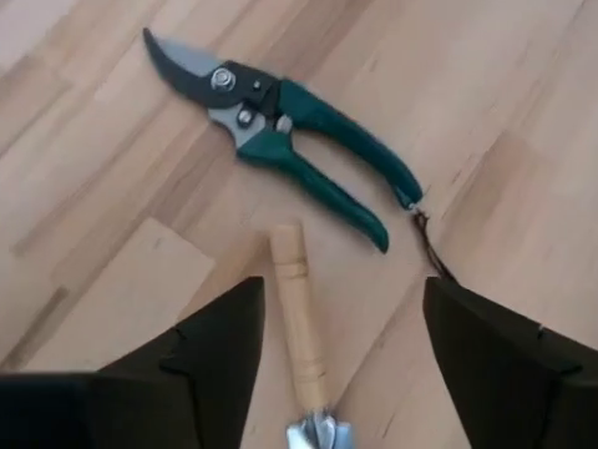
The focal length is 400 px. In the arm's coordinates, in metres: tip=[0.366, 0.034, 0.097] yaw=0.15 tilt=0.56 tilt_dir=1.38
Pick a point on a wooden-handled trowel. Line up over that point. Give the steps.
Wooden-handled trowel: pixel (298, 317)
Going straight down, the gripper lands at: (296, 299)
Error right in the image ~ 0.001 m
Error up in the image ~ -0.008 m
Image right, in the arm's axes = (cos(yaw), sin(yaw)) = (cos(0.15), sin(0.15)) = (0.989, 0.149)
Image up, in the arm's axes = (-sin(yaw), cos(yaw)) = (-0.149, 0.989)
Move = error right * image right + error up * image up = 0.001 * (0.989, 0.149) + (-0.008) * (-0.149, 0.989) = (0.002, -0.008) m
Target = tip + move = (0.366, 0.034) + (0.002, -0.008) = (0.368, 0.026) m
Length of the move = sqrt(0.002**2 + (-0.008)**2) = 0.008 m
Lined up before moving (within 0.02 m)? 0.008 < 0.02, so yes
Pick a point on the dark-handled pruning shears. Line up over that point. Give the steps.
Dark-handled pruning shears: pixel (284, 130)
Going straight down, the gripper lands at: (296, 299)
Error right in the image ~ -0.007 m
Error up in the image ~ 0.086 m
Image right, in the arm's axes = (cos(yaw), sin(yaw)) = (cos(0.15), sin(0.15)) = (0.989, 0.149)
Image up, in the arm's axes = (-sin(yaw), cos(yaw)) = (-0.149, 0.989)
Move = error right * image right + error up * image up = -0.007 * (0.989, 0.149) + 0.086 * (-0.149, 0.989) = (-0.020, 0.084) m
Target = tip + move = (0.366, 0.034) + (-0.020, 0.084) = (0.346, 0.118) m
Length of the move = sqrt((-0.020)**2 + 0.084**2) = 0.086 m
Lined up before moving (within 0.02 m)? 0.086 >= 0.02, so no
